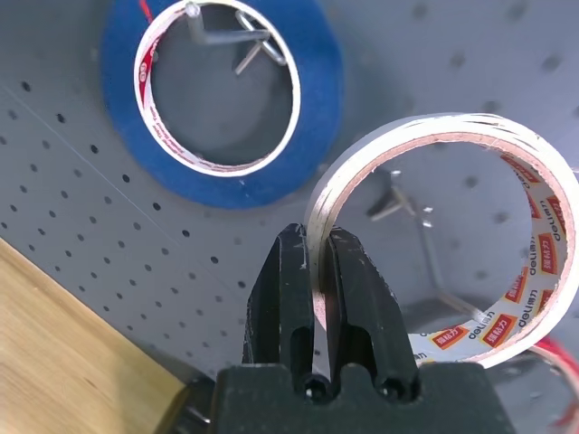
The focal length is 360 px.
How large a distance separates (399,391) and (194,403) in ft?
0.846

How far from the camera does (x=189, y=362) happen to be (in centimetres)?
29.0

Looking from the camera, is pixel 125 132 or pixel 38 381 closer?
pixel 125 132

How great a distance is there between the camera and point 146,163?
0.192 m

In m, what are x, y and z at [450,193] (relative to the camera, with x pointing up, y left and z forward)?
(0.010, -0.079, 0.172)

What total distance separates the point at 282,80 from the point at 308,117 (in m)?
0.021

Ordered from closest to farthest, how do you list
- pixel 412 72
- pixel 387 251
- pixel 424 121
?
1. pixel 424 121
2. pixel 412 72
3. pixel 387 251

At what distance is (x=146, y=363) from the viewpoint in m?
0.298

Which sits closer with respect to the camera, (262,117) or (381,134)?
(381,134)

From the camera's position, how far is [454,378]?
6.0 cm

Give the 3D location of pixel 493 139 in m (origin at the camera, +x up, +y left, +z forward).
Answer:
(0.020, -0.057, 0.097)

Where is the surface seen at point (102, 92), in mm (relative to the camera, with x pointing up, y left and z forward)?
(66, 99, 194)

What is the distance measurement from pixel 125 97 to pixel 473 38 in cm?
15.8

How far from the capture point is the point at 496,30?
0.137 meters

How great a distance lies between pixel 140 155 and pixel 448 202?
0.159 meters

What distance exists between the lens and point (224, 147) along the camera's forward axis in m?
0.188

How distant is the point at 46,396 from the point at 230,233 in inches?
6.83

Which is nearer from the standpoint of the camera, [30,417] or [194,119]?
[194,119]

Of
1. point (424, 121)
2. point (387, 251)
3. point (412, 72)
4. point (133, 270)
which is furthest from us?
point (133, 270)

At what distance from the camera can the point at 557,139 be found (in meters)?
0.149

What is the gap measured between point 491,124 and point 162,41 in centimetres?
14.6

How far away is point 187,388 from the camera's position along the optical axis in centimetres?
29.6

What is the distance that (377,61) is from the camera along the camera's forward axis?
0.153 m
